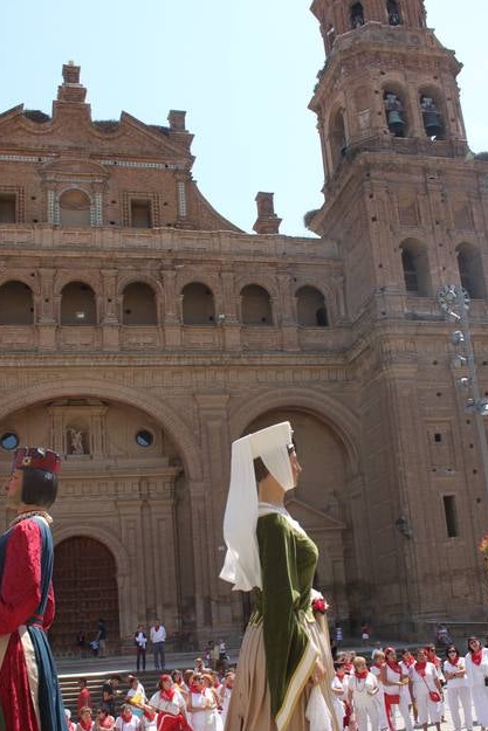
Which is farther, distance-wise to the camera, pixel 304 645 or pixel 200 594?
pixel 200 594

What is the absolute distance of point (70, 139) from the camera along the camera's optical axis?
99.1 feet

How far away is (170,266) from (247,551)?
2398 centimetres

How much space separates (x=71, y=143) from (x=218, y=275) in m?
6.97

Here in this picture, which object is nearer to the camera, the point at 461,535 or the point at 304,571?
the point at 304,571

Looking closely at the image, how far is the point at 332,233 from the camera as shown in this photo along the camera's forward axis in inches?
1226

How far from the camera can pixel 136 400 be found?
86.6ft

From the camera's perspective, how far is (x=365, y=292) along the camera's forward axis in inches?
1105

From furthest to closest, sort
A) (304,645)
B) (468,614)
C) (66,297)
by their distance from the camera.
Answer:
(66,297), (468,614), (304,645)

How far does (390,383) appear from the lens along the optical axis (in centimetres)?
2581

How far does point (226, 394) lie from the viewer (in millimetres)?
26894

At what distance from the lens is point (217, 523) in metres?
25.6

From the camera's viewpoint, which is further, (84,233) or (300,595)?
(84,233)

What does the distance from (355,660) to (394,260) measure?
16.1 m

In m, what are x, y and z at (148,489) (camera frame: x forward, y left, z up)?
(26.83, 2.94, -3.81)

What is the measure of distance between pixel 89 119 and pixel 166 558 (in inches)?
600

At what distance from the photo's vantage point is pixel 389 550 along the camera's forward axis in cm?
2535

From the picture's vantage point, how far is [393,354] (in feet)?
85.4

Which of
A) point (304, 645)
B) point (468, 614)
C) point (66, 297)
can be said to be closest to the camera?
point (304, 645)

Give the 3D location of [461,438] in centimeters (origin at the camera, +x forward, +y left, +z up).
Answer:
(2592, -649, -216)

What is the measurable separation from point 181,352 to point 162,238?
413 centimetres

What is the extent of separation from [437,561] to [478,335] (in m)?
7.32

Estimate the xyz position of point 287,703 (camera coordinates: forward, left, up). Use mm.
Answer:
(4305, -215, -1682)
